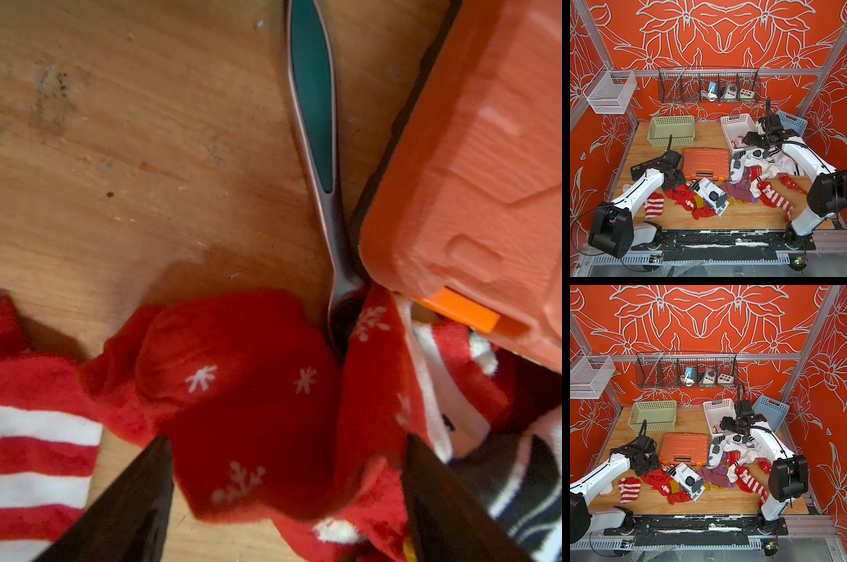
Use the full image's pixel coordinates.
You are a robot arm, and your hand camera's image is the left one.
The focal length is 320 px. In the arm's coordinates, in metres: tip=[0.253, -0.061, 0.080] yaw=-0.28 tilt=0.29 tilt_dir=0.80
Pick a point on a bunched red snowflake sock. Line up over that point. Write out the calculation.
Bunched red snowflake sock: at (242, 389)
Where the gripper would land: (278, 418)
Error right in the image ~ -0.012 m
Error up in the image ~ 0.007 m
Image right, in the arm's axes = (cos(yaw), sin(yaw)) = (cos(-0.28), sin(-0.28)) = (0.961, -0.276)
Image up, in the arm's axes = (-sin(yaw), cos(yaw)) = (0.276, 0.961)
Move = error right * image right + error up * image up = -0.012 * (0.961, -0.276) + 0.007 * (0.276, 0.961) = (-0.010, 0.010) m
New position = tip + move = (0.253, -0.061) + (-0.010, 0.010) = (0.243, -0.051) m
Distance to move = sqrt((-0.010)**2 + 0.010**2) = 0.014 m
Lined up before the move (within 0.02 m)? 0.014 < 0.02, so yes
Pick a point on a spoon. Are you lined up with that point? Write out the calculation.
Spoon: at (311, 96)
Where the gripper would land: (278, 418)
Error right in the image ~ 0.017 m
Error up in the image ~ 0.106 m
Image right, in the arm's axes = (cos(yaw), sin(yaw)) = (cos(-0.28), sin(-0.28)) = (0.961, -0.276)
Image up, in the arm's axes = (-sin(yaw), cos(yaw)) = (0.276, 0.961)
Move = error right * image right + error up * image up = 0.017 * (0.961, -0.276) + 0.106 * (0.276, 0.961) = (0.046, 0.097) m
New position = tip + move = (0.253, -0.061) + (0.046, 0.097) = (0.299, 0.036) m
Distance to move = sqrt(0.046**2 + 0.097**2) = 0.107 m
Lined up (within 0.02 m)? 0.107 >= 0.02, so no
